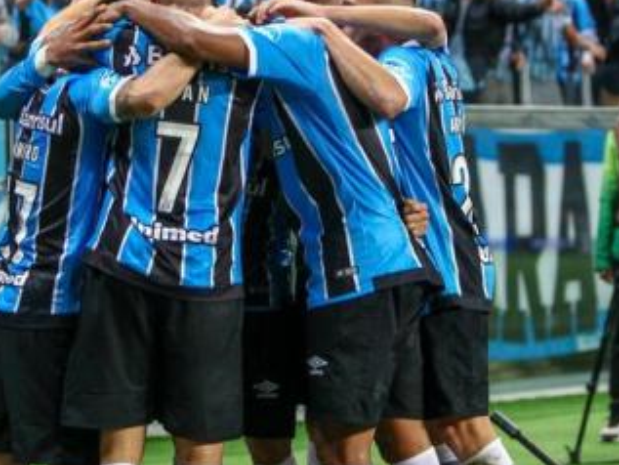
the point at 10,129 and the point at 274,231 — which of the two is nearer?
the point at 274,231

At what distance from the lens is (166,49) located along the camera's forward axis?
5954 millimetres

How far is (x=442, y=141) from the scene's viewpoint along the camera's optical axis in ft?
22.1

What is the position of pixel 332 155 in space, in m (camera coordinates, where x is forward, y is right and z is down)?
(6.14, 0.07, -0.24)

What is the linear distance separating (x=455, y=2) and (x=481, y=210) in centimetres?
285

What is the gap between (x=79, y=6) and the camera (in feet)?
20.7

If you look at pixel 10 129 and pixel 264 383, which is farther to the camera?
pixel 10 129

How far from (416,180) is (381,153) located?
351 mm

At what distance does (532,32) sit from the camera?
15995 mm

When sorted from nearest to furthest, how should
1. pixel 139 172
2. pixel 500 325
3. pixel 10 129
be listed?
1. pixel 139 172
2. pixel 10 129
3. pixel 500 325

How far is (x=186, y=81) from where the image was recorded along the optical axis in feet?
19.4

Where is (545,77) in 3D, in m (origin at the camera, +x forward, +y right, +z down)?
(15.24, 1.83, -1.20)

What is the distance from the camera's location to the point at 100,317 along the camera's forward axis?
591 centimetres

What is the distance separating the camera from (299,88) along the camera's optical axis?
6.05 metres

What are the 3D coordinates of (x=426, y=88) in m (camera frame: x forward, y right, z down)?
(6.65, 0.40, -0.49)

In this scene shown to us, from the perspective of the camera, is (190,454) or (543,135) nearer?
(190,454)

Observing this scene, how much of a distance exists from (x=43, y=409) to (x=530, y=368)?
345 inches

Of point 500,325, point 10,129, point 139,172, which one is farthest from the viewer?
point 500,325

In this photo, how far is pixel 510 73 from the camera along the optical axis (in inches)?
594

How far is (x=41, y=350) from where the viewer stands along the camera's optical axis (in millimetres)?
6206

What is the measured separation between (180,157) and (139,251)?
0.32 metres

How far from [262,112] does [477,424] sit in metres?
1.33

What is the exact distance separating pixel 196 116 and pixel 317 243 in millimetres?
564
